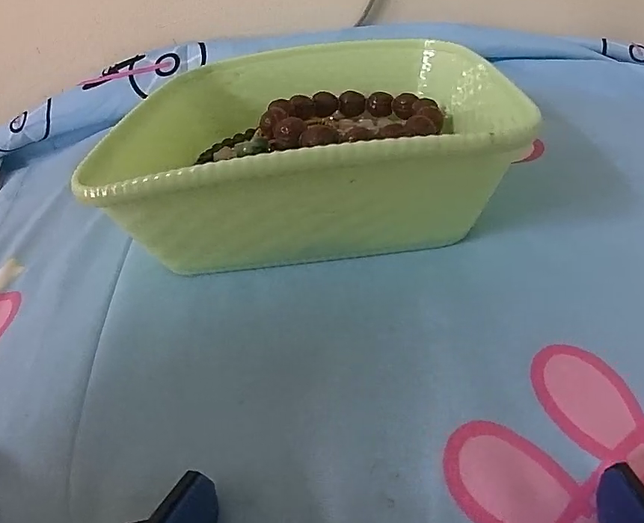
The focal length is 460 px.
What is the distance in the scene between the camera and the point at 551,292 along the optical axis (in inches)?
5.76

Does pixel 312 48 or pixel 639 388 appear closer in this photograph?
pixel 639 388

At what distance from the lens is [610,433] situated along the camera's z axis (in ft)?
0.334

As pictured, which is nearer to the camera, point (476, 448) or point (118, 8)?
point (476, 448)

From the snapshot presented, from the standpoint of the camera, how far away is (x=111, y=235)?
0.221 m

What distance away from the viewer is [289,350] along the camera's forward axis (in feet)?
0.472

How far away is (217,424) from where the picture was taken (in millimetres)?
127

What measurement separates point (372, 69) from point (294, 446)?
22.2cm

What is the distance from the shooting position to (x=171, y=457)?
12.0 cm

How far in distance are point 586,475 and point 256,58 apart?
0.273 meters

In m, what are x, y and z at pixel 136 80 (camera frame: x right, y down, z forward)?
(-0.162, -0.160, 0.353)

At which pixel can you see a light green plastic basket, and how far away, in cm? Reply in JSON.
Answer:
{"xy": [221, 193], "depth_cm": 14.2}

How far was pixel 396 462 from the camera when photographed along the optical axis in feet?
0.356

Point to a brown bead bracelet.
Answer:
(351, 118)

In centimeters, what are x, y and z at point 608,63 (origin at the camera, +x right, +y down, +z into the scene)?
(23.9, -19.2, 32.6)

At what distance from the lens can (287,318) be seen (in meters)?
0.154

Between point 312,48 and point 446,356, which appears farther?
point 312,48

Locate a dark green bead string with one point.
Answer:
(232, 148)

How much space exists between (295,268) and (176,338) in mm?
51

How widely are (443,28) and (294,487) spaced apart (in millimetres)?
375
